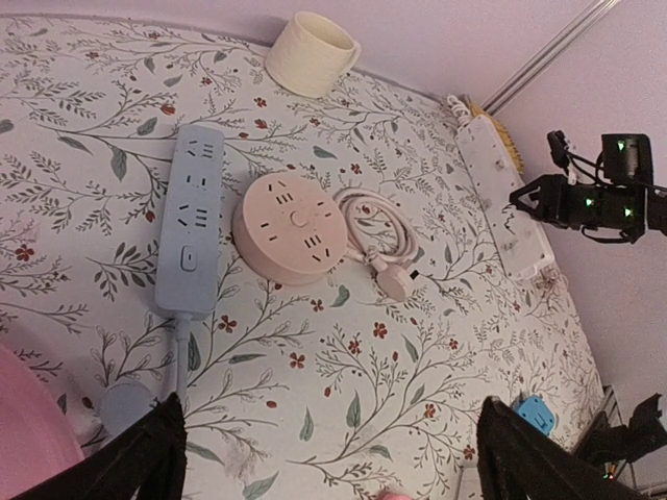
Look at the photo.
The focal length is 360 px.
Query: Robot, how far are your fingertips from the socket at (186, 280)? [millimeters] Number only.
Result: 169
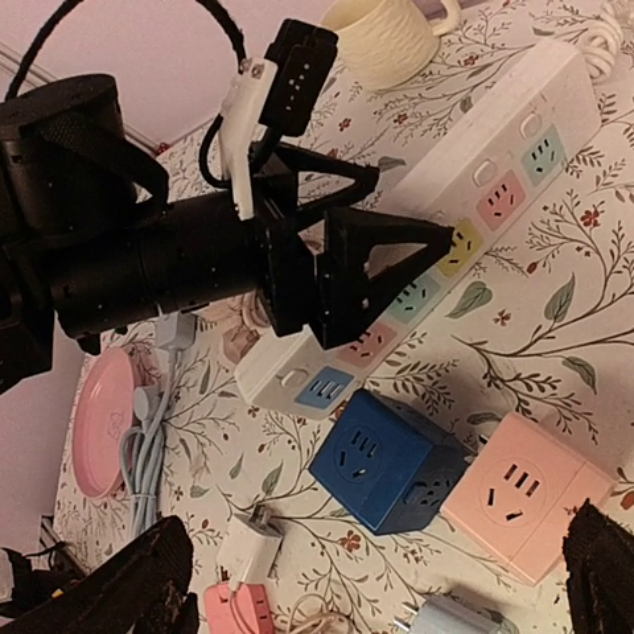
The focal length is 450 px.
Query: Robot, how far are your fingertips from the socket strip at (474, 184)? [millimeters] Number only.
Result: 207
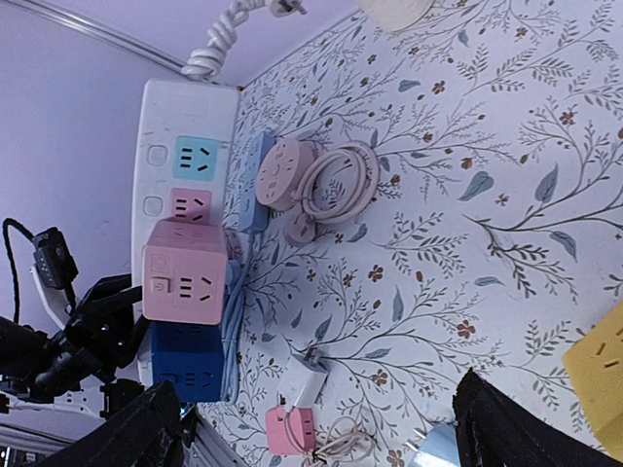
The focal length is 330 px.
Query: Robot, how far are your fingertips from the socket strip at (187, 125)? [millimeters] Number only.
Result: 217
